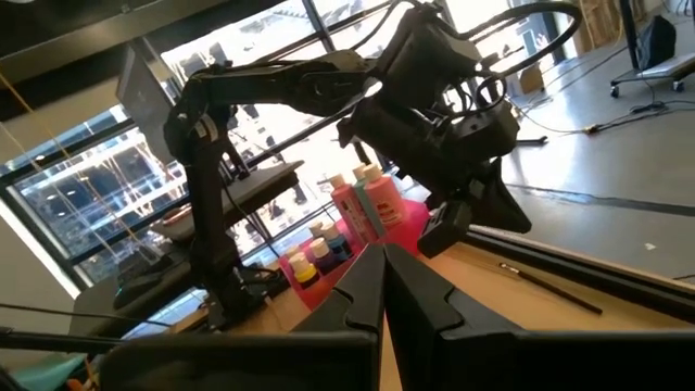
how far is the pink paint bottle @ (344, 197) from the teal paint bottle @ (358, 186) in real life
Approximately 0.041 m.
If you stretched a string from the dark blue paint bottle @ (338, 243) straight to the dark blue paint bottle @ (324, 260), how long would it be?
Approximately 0.049 m.
